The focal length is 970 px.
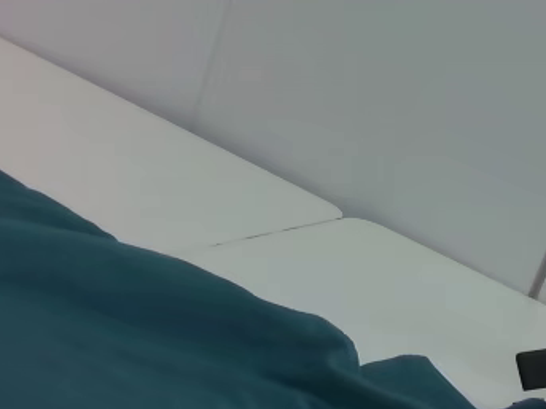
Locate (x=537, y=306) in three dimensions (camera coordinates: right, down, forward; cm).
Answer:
(21.9, 8.5, 79.5)

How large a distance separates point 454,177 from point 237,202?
192 millimetres

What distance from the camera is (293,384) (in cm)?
50.7

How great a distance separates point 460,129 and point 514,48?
83 millimetres

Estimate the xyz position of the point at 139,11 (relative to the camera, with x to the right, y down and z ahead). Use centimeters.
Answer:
(-13.4, -19.5, 98.7)

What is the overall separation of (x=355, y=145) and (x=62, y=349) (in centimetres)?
45.7

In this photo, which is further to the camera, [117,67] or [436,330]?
[117,67]

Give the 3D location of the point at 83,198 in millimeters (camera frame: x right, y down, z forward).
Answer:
(-133, -5, 692)

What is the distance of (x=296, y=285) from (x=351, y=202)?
24.0 centimetres

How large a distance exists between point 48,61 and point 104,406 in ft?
2.205

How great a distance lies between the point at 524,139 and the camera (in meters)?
0.801

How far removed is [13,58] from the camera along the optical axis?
101.1 cm

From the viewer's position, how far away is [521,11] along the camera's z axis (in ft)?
2.596

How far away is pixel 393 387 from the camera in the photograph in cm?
54.3

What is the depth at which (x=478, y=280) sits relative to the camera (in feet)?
2.663

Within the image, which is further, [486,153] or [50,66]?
[50,66]

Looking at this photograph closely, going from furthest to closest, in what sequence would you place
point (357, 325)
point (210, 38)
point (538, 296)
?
point (210, 38) → point (538, 296) → point (357, 325)

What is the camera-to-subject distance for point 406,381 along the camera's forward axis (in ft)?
1.818

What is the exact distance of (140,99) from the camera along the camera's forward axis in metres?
0.999

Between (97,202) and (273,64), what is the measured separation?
28.8 cm

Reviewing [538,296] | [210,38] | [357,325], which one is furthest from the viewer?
[210,38]

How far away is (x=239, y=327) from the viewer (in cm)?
53.5

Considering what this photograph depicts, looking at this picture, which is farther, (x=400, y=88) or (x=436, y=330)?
(x=400, y=88)
